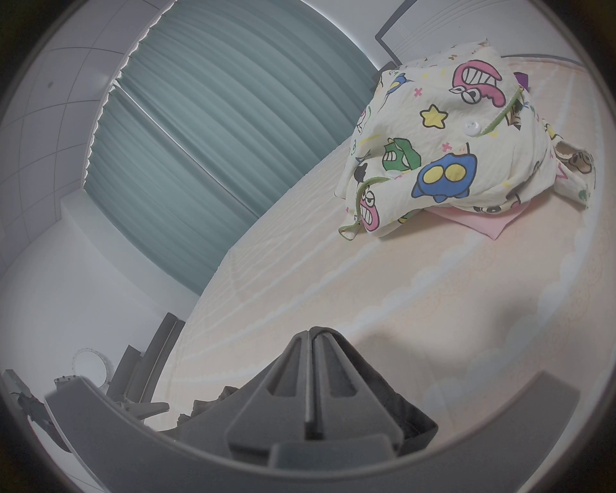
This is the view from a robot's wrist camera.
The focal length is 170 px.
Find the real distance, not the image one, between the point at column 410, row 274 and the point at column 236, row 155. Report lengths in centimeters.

Estimated: 156.6 cm.

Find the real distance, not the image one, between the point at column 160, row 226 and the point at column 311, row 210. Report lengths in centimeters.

Estimated: 207.7 cm.

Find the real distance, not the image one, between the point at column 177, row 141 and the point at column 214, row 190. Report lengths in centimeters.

Estimated: 60.7 cm.

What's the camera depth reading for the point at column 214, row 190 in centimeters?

Depth: 141.6 cm.

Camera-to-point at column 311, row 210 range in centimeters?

Looks like 43.9 cm.

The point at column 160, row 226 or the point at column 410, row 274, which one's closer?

The point at column 410, row 274 is the nearer one.

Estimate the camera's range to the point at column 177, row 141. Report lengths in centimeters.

Somewhere near 112.2 cm.

